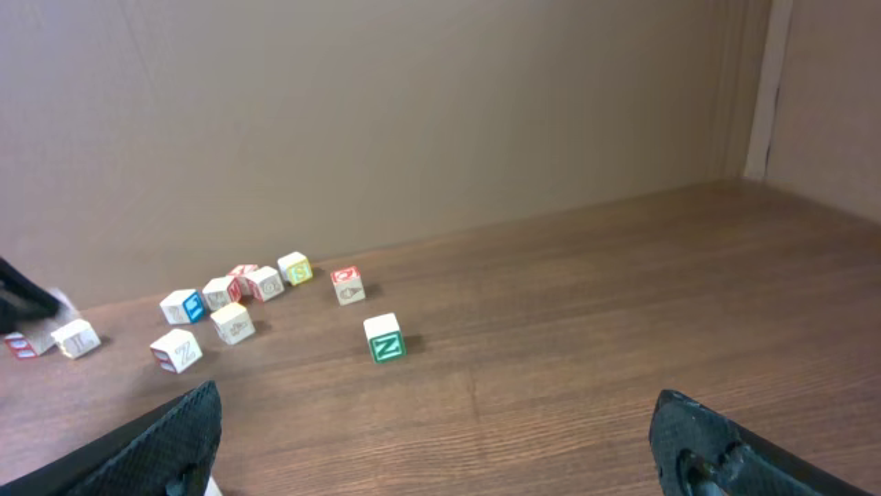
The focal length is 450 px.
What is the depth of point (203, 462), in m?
0.088
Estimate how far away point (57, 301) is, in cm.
38.4
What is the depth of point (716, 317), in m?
0.387
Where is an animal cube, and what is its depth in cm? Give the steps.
Pixel: (175, 350)
Edges: (166, 335), (188, 367)
Span in pixels = √((188 − 166)² + (367 − 335)²) = 39 px
True span ≈ 3.9 cm
Distance from the camera = focal length × true span / span in pixels = 450 × 3.9 / 39 = 45.0 cm
